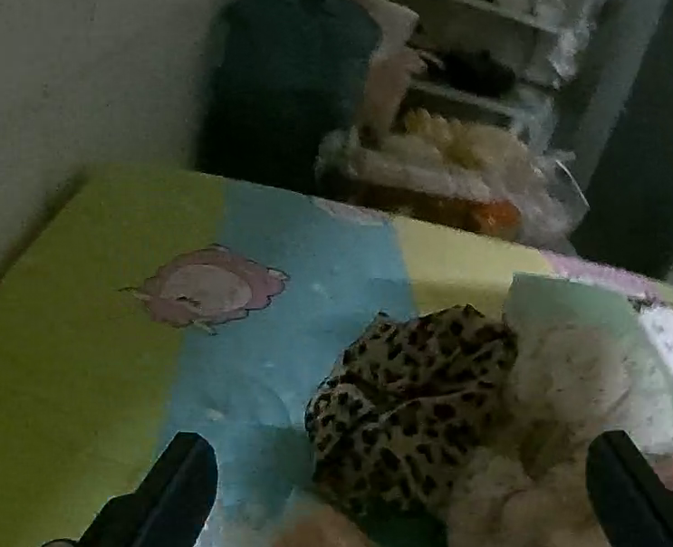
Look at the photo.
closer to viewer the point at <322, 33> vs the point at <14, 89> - the point at <14, 89>
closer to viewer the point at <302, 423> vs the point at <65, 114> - the point at <302, 423>
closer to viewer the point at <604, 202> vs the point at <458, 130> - the point at <458, 130>
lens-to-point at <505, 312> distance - 25 cm
